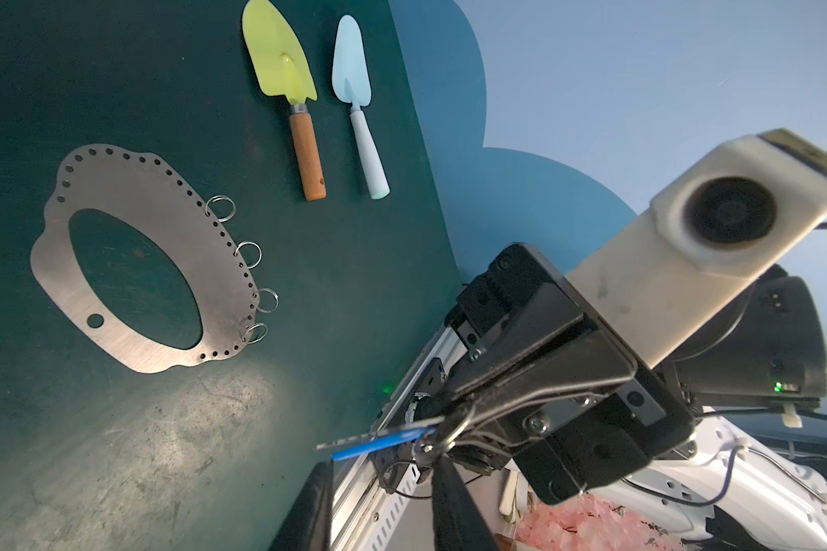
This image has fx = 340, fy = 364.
Does a leftward translation of the gripper move it toward the pale blue shovel @ [350, 75]?
(a) No (b) Yes

b

Choose left or right: which side of the yellow shovel @ [275, 51] is the hand on in the photo?
(a) left (b) right

b

